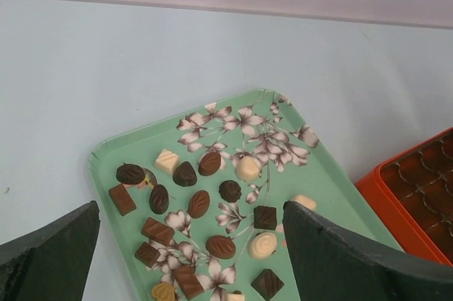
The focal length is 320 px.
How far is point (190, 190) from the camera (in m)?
0.41
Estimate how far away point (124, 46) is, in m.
0.53
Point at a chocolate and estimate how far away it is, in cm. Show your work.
Pixel: (266, 283)
Endpoints: (258, 275), (276, 293)
Apparent size = √((276 - 258)² + (293 - 275)²) = 25 px
Real size ≈ 2.7 cm
Depth = focal length · real size / apparent size = 320 · 2.7 / 25 = 34.6 cm
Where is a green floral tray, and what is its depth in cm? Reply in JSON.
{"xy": [257, 123], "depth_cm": 47.3}
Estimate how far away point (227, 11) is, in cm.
60.7
